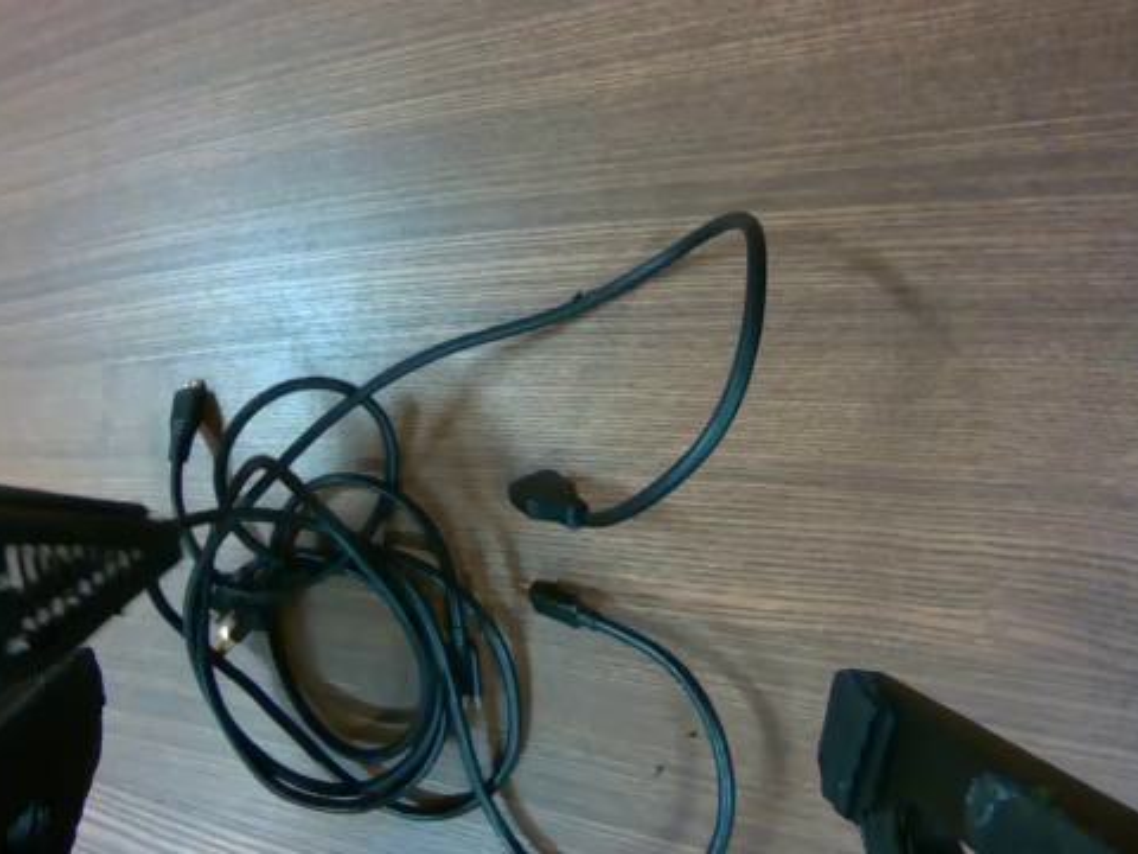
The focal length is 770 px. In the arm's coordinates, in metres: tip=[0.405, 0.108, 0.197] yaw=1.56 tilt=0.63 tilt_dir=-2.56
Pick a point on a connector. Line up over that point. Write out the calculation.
Connector: pixel (188, 404)
Going straight down, the gripper lands at: (686, 563)
Offset right in the image ≈ -0.238 m
Offset up in the image ≈ 0.068 m
Image right, in the arm's axes = (cos(yaw), sin(yaw)) = (cos(1.56), sin(1.56)) = (0.011, 1.000)
Image up, in the arm's axes = (-sin(yaw), cos(yaw)) = (-1.000, 0.011)
Move = offset right × image right + offset up × image up = -0.238 × (0.011, 1.000) + 0.068 × (-1.000, 0.011) = (-0.071, -0.237) m
New position = tip + move = (0.405, 0.108) + (-0.071, -0.237) = (0.334, -0.129) m
Length of the move = √((-0.071)² + (-0.237)²) = 0.247 m
Lined up to begin with (within 0.02 m)? 0.247 ≥ 0.02, so no
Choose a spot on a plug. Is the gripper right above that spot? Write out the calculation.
Plug: pixel (541, 494)
Going straight down, the gripper lands at: (686, 563)
Offset right in the image ≈ -0.054 m
Offset up in the image ≈ 0.025 m
Image right, in the arm's axes = (cos(yaw), sin(yaw)) = (cos(1.56), sin(1.56)) = (0.011, 1.000)
Image up, in the arm's axes = (-sin(yaw), cos(yaw)) = (-1.000, 0.011)
Move = offset right × image right + offset up × image up = -0.054 × (0.011, 1.000) + 0.025 × (-1.000, 0.011) = (-0.026, -0.054) m
New position = tip + move = (0.405, 0.108) + (-0.026, -0.054) = (0.379, 0.054) m
Length of the move = √((-0.026)² + (-0.054)²) = 0.060 m
Lined up (within 0.02 m)? 0.060 ≥ 0.02, so no
